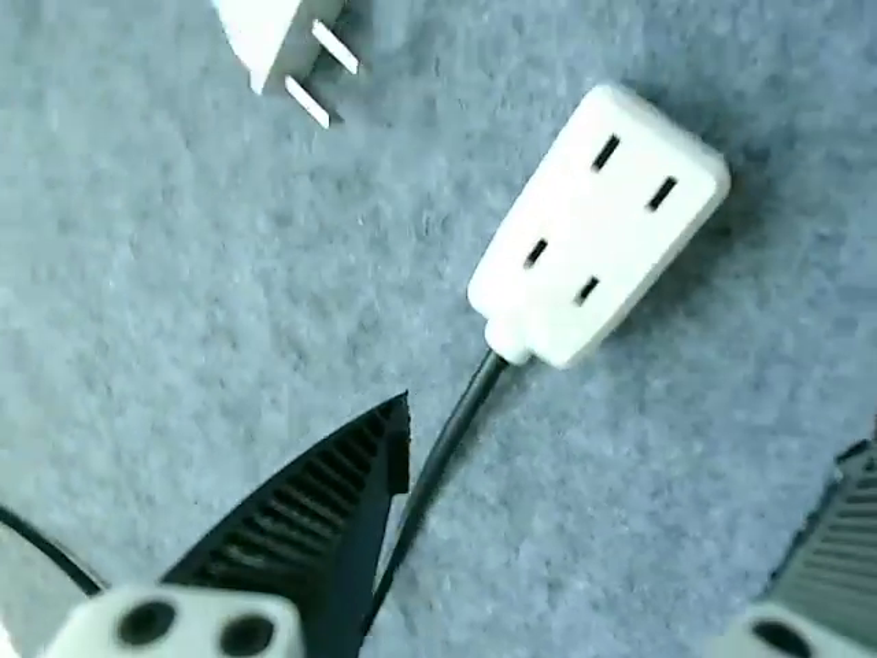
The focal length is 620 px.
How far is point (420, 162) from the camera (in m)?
0.141
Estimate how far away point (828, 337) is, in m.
0.123
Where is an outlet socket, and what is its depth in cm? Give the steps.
Location: (596, 225)
Opposite edges: (503, 358), (672, 122)
Span in pixels = √((672 − 503)² + (358 − 122)²) = 290 px
True span ≈ 5.7 cm
Distance from the camera = focal length × true span / span in pixels = 620 × 5.7 / 290 = 12.2 cm
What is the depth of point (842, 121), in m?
0.111
